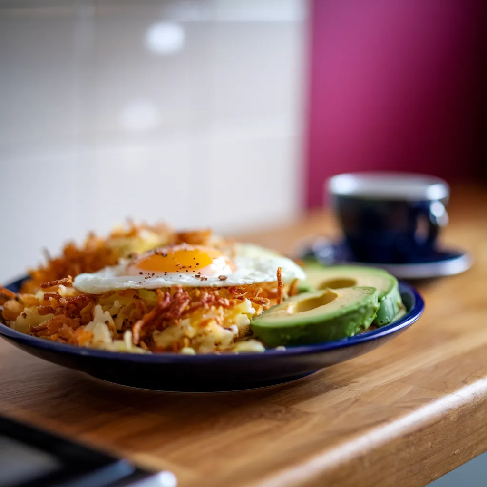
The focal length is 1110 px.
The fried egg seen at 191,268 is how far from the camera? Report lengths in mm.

666 mm

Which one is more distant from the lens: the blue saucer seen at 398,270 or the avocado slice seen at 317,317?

the blue saucer

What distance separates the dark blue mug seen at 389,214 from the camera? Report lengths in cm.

89.8 cm

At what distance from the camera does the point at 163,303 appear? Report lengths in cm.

60.4 cm

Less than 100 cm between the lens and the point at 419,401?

yep

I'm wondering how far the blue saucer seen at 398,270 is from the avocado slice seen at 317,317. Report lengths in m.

0.281 m

